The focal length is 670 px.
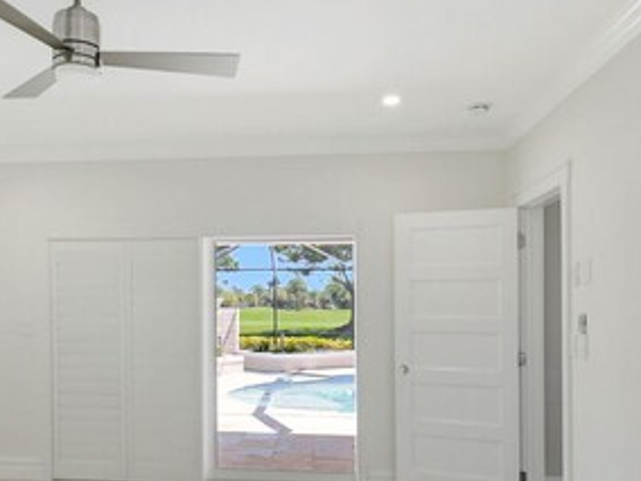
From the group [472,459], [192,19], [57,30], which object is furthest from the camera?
[472,459]

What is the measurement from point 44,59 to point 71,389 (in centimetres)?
263

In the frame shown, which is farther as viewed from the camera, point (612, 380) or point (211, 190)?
point (211, 190)

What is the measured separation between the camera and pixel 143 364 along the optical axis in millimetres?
4933

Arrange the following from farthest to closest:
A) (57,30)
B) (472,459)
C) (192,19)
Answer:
(472,459) > (192,19) > (57,30)

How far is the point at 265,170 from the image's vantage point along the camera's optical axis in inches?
201

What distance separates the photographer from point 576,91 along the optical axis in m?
3.73

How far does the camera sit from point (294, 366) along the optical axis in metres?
11.1

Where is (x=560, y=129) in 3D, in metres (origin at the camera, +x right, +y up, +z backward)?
(1.29, 0.58, -3.95)

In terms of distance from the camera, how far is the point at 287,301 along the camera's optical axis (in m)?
10.5

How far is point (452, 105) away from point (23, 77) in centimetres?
254

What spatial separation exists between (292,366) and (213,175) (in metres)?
6.55

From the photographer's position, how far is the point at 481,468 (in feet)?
14.6

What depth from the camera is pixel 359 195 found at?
5072 mm

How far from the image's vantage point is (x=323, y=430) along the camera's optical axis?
7424 millimetres

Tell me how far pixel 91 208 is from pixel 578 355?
11.7 feet

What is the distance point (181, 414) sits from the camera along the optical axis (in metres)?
4.87

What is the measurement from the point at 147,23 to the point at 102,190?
2.36 metres

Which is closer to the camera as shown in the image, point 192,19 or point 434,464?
point 192,19

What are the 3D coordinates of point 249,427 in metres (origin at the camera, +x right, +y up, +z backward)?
(-0.84, -2.18, -7.46)

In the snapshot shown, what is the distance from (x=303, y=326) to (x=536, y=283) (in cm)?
663

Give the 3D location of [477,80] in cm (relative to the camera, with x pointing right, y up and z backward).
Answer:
(84, 85, -394)
